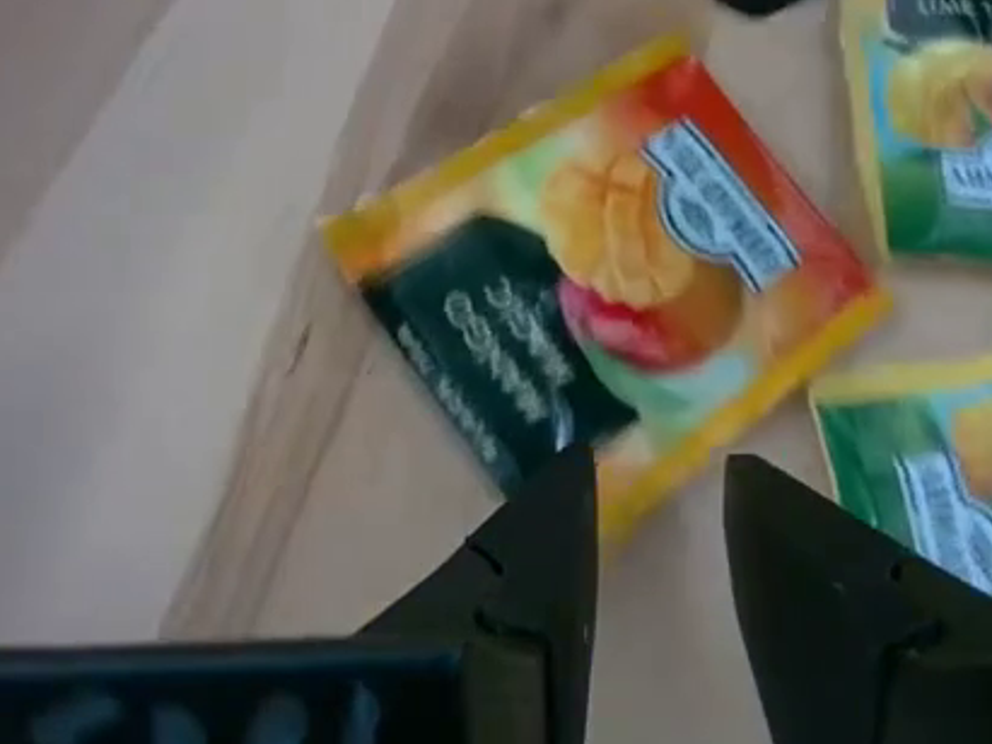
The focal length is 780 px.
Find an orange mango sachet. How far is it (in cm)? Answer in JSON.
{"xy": [609, 291], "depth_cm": 12.9}
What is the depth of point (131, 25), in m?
0.129
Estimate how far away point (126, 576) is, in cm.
10.8
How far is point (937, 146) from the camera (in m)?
0.149
